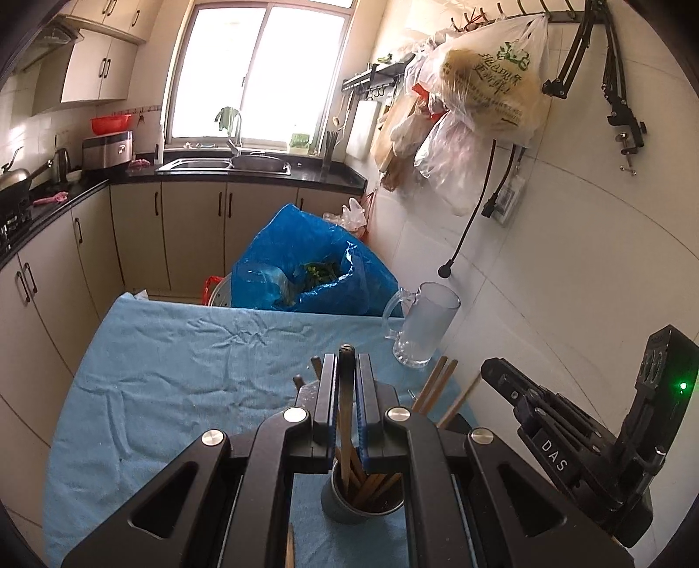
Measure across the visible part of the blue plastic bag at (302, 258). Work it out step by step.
Real size: about 40.0 cm
Endpoints: (243, 254), (384, 265)
Size in pixels = sqrt((384 - 243)^2 + (265 - 254)^2) = 141 px
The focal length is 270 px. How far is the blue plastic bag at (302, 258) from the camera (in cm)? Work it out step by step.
Distance from the camera = focal length * real size / size in pixels = 270 * 40.0 / 141 = 76.6 cm
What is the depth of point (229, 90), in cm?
132.8
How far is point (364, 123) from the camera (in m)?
1.299
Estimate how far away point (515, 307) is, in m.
0.481
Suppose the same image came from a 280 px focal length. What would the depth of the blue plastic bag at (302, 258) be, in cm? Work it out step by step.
Distance from the camera = focal length * real size / size in pixels = 280 * 40.0 / 141 = 79.4 cm
